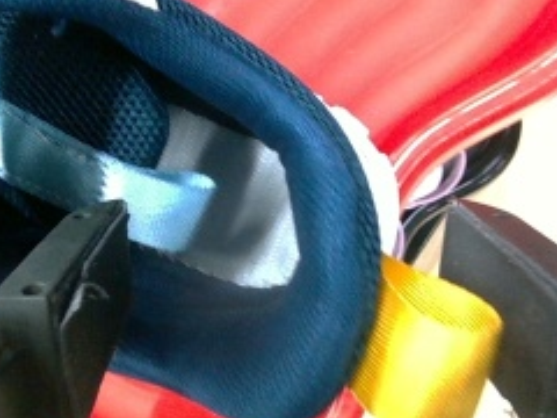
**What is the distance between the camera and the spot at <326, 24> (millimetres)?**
Depth: 179mm.

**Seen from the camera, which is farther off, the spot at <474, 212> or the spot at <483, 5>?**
My answer is the spot at <483, 5>.

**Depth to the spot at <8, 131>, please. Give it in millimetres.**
It's about 110mm away.

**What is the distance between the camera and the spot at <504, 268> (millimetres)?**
Somewhere near 84mm.

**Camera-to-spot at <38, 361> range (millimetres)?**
About 66mm from the camera.

